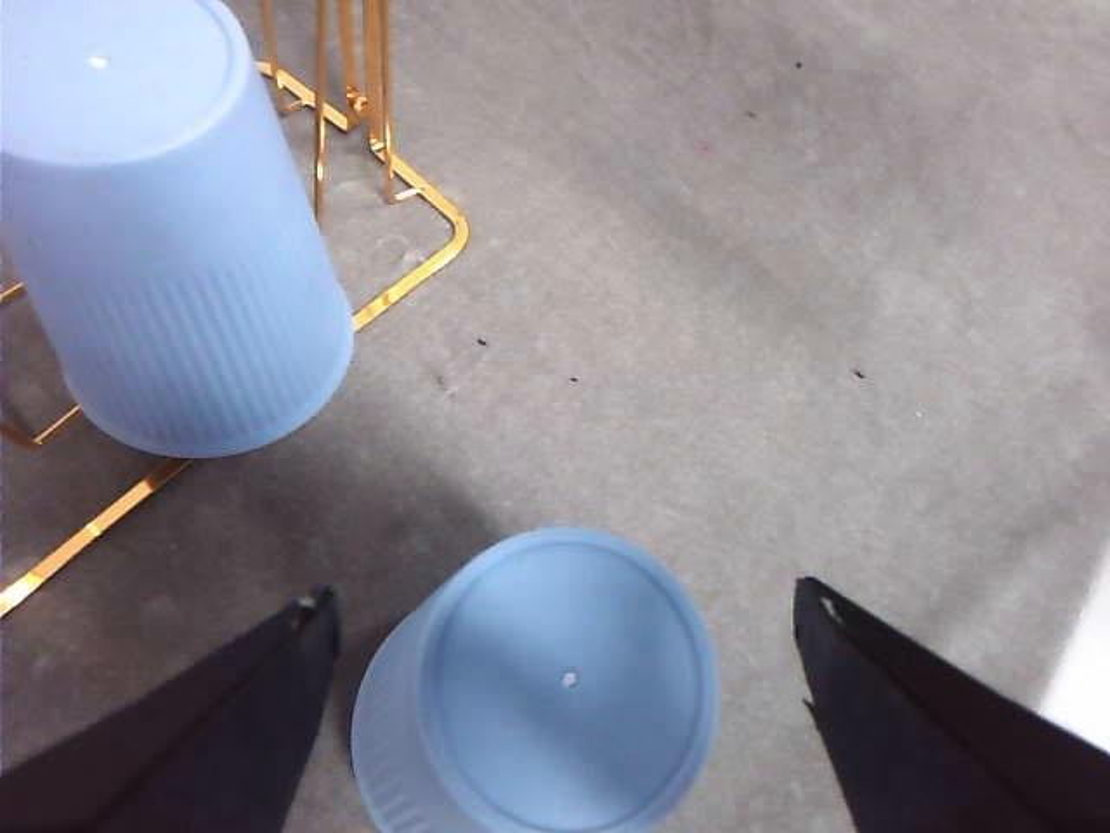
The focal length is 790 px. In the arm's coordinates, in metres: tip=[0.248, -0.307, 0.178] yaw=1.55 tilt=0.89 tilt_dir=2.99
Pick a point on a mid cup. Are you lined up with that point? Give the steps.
Mid cup: at (167, 226)
Spot straight below the gripper: (555, 642)
Error right in the image ≈ -0.082 m
Error up in the image ≈ 0.078 m
Image right, in the arm's axes = (cos(yaw), sin(yaw)) = (cos(1.55), sin(1.55)) = (0.021, 1.000)
Image up, in the arm's axes = (-sin(yaw), cos(yaw)) = (-1.000, 0.021)
Move = error right · image right + error up · image up = -0.082 · (0.021, 1.000) + 0.078 · (-1.000, 0.021) = (-0.080, -0.080) m
Goal = tip + move = (0.248, -0.307) + (-0.080, -0.080) = (0.168, -0.387) m
Distance to move = √((-0.080)² + (-0.080)²) = 0.113 m
Lined up (within 0.02 m)? 0.113 ≥ 0.02, so no
